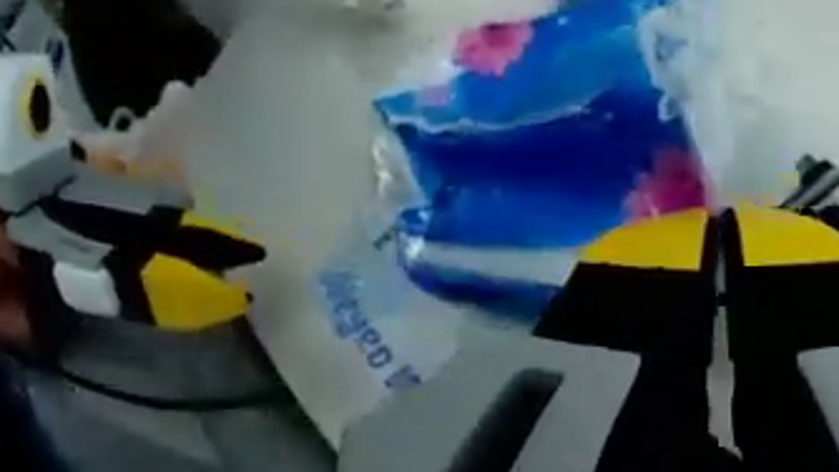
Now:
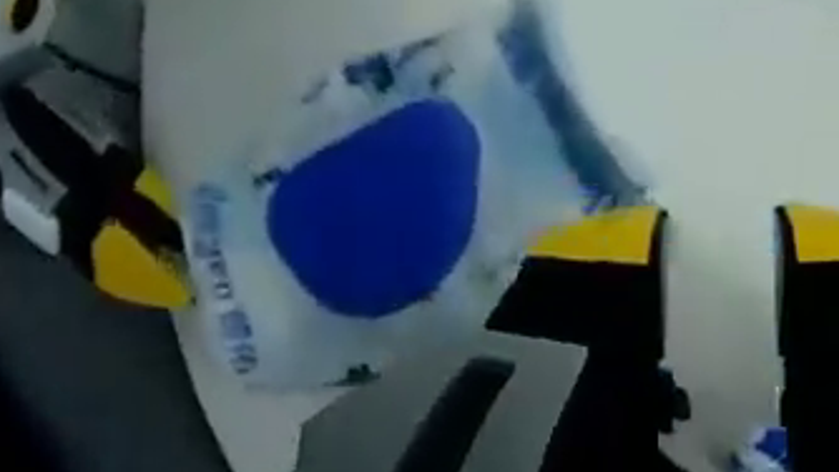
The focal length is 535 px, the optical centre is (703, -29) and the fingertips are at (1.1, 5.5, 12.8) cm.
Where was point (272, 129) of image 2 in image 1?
[371, 197]
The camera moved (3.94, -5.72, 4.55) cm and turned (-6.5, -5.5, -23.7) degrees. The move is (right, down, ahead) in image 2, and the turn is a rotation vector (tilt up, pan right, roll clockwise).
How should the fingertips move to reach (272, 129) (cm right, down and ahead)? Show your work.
In image 1: (371, 197)
Lens distortion: too large to triangulate
Estimated depth ≈ 18.5 cm
Right of the camera ≈ -20.7 cm
Down from the camera ≈ 7.6 cm
Offset = (right, down, depth) - fingertips = (-20.7, 7.6, 18.5) - (1.1, 5.5, 12.8) = (-21.8, 2.1, 5.7) cm
Between the fingers? no
